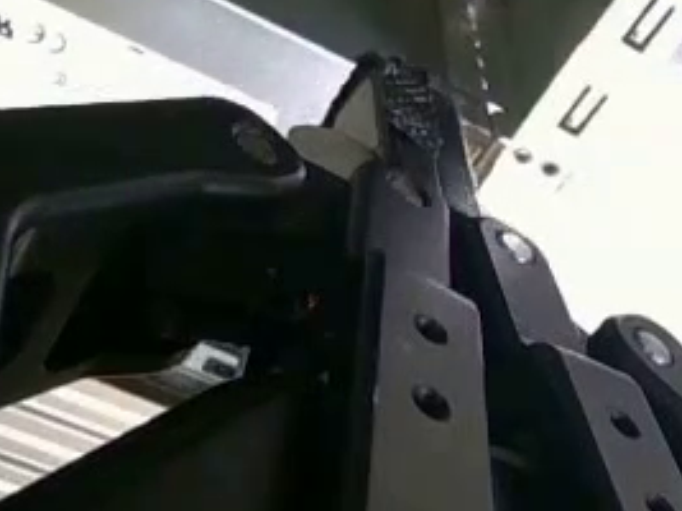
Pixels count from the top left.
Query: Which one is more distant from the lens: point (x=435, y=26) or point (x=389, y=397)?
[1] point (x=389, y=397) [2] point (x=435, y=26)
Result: 2
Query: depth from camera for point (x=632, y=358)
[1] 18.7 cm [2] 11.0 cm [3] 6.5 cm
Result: 2
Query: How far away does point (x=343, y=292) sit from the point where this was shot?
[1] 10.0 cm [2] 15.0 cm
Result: 1
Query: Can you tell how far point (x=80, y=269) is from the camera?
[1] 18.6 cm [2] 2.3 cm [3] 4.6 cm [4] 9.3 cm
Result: 4
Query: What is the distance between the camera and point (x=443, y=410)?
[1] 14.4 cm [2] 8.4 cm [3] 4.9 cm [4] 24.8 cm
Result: 2
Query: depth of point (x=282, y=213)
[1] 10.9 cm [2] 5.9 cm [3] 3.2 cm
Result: 1
